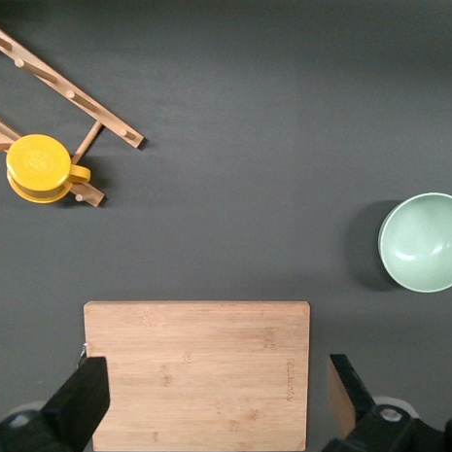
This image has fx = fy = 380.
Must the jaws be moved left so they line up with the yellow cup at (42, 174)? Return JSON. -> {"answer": true}
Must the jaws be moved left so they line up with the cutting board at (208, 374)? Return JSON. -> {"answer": true}
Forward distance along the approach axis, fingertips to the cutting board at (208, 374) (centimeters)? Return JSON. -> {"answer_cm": 39}
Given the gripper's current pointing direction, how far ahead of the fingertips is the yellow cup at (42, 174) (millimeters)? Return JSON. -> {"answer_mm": 279}
